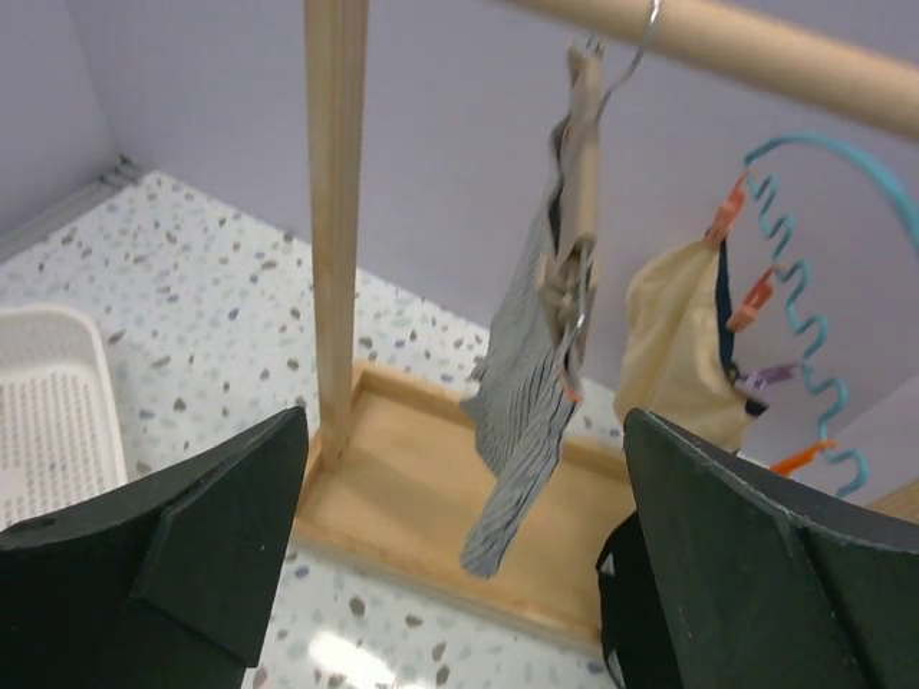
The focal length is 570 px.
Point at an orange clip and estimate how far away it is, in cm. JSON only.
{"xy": [725, 216], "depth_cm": 51.2}
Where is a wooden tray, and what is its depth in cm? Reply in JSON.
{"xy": [394, 510], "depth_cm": 67.0}
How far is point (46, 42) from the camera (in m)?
0.794
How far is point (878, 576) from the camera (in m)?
0.056
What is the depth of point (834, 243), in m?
0.561
